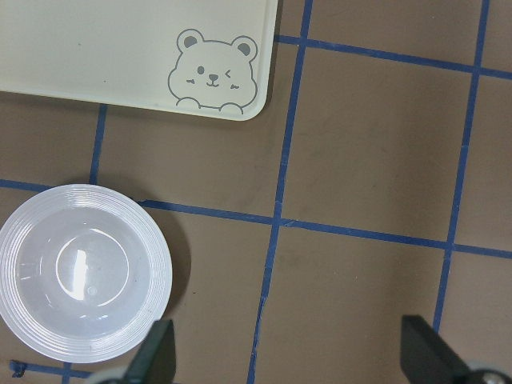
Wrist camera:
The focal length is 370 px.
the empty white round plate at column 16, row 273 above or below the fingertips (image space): above
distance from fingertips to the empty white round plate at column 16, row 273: 44.3 cm
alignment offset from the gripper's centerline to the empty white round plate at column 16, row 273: left: 31.7 cm, down: 7.2 cm
